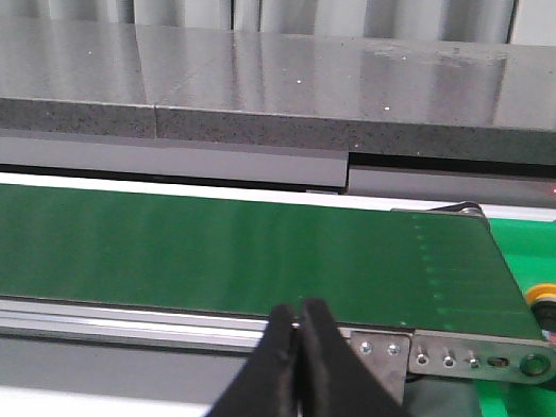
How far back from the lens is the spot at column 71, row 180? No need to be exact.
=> 0.64 metres
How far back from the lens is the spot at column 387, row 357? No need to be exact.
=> 0.30 metres
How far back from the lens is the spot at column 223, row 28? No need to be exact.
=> 1.21 metres
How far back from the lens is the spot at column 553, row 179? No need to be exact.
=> 0.60 metres
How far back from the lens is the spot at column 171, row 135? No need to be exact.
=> 0.60 metres
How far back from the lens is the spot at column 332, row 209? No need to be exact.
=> 0.43 metres
